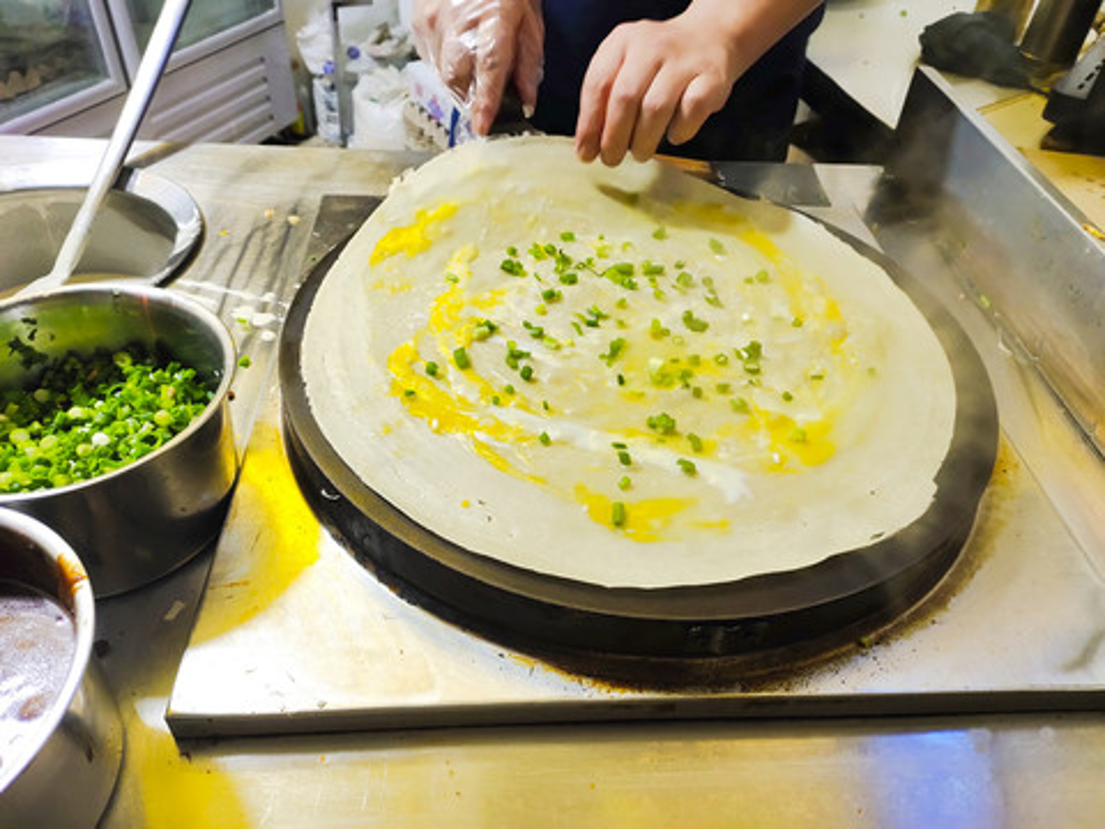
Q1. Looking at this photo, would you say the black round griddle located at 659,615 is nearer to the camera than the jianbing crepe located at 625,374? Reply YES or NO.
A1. YES

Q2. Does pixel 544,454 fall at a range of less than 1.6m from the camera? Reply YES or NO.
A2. YES

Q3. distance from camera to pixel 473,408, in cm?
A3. About 67.1cm

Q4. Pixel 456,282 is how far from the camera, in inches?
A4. About 30.1in

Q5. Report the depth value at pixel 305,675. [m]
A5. About 0.558m

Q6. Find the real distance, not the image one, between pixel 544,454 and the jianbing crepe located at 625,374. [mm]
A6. About 96mm

